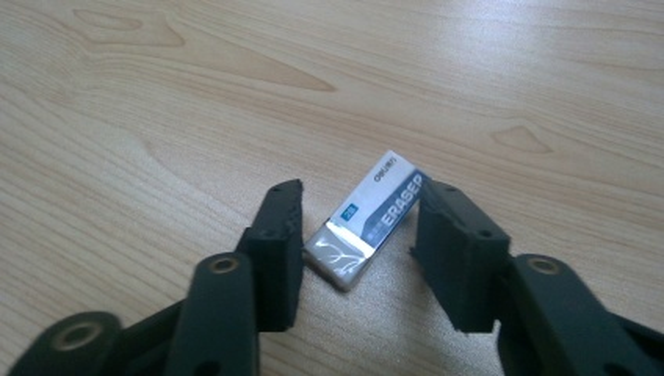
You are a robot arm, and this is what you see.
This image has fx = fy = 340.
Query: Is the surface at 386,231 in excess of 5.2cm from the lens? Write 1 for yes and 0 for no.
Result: 1
